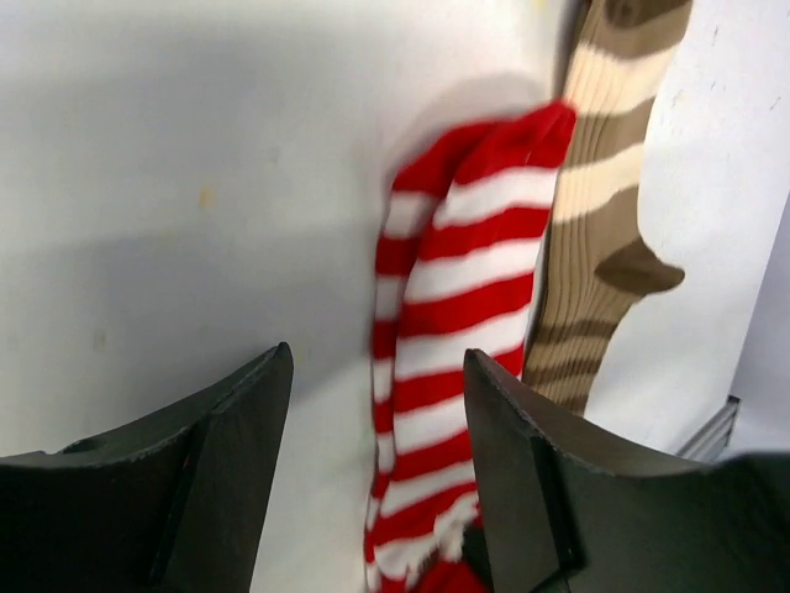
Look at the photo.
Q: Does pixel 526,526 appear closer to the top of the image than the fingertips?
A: No.
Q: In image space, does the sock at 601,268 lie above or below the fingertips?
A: The sock at 601,268 appears above the fingertips in the image.
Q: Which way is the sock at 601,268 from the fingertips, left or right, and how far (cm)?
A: Should be 11.3 cm to the right.
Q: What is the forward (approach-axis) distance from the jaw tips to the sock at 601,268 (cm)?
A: 9.1 cm.
